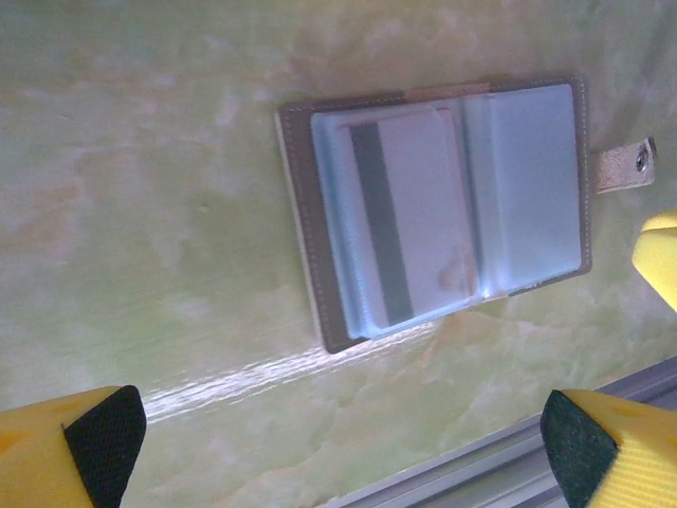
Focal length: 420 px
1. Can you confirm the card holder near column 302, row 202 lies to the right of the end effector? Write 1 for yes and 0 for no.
0
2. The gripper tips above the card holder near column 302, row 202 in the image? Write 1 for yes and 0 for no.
0.
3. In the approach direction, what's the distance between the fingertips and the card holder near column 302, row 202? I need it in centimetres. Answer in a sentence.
The approach depth from the fingertips to the card holder near column 302, row 202 is about 8.9 cm.
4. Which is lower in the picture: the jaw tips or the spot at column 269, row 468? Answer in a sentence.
In the picture, the spot at column 269, row 468 appears lower than the jaw tips.
